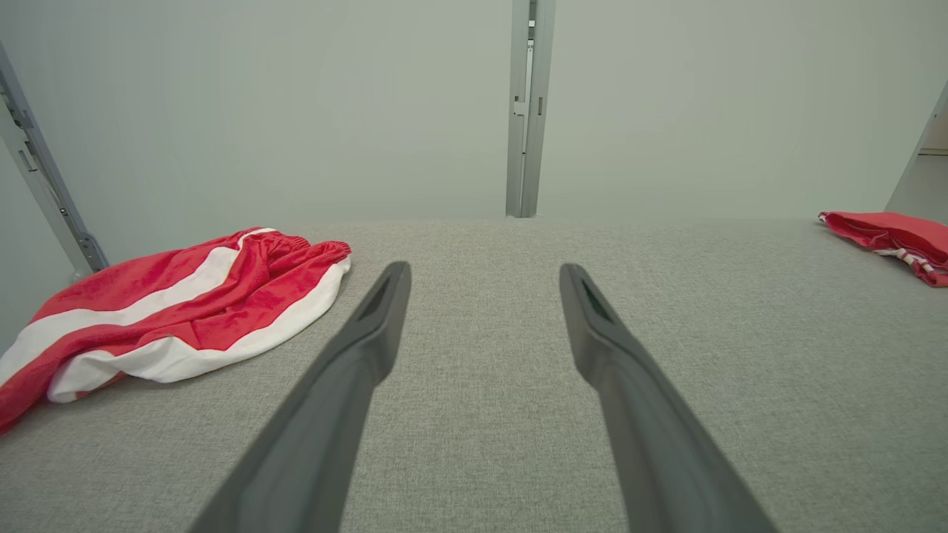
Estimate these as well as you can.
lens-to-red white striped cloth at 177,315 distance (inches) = 11.4
